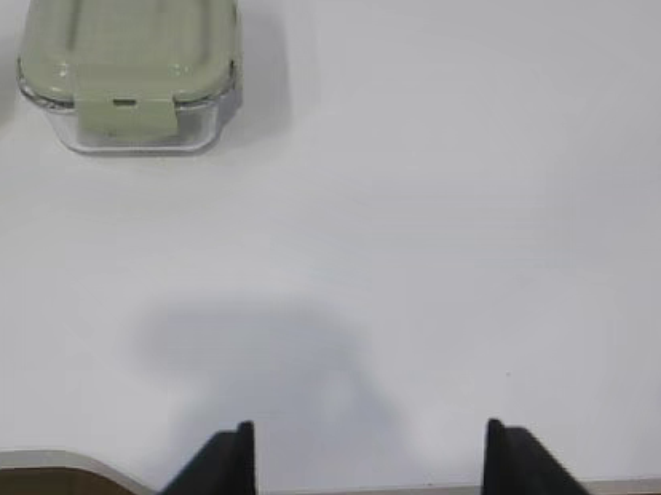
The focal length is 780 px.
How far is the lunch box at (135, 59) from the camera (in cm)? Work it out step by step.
Real span ≈ 10.5 cm
Endpoints: (18, 59), (240, 59)
Apparent span = 240 − 18 = 222 px
Distance from the camera = focal length × real span / apparent span = 780 × 10.5 / 222 = 36.9 cm
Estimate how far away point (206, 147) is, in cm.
43.5
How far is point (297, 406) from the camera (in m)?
0.347
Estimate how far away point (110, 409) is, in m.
0.338
